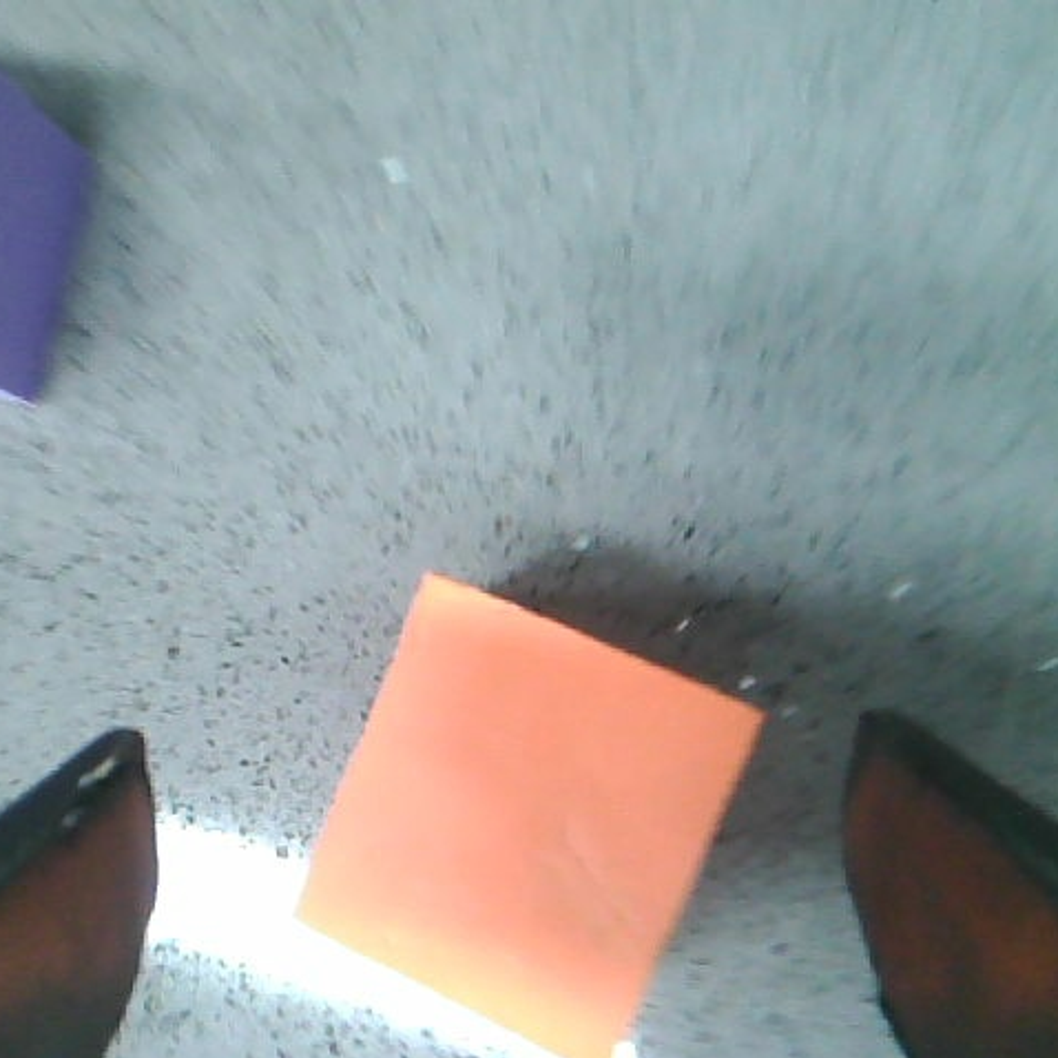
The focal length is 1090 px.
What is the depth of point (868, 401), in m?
0.235
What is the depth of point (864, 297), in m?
0.239
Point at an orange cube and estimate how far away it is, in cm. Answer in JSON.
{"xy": [536, 786], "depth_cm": 17.3}
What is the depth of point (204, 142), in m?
0.256
